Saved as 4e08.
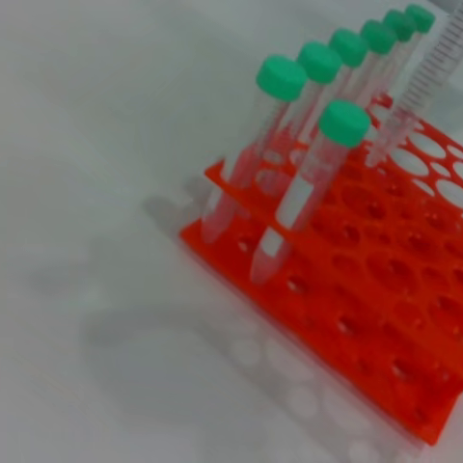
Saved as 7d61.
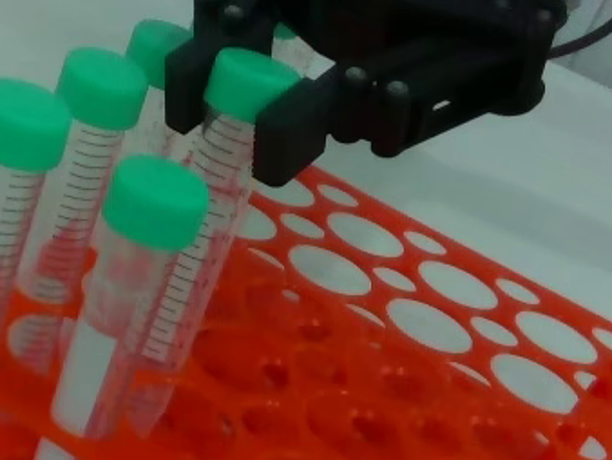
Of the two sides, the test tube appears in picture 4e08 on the right.
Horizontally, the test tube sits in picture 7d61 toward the left.
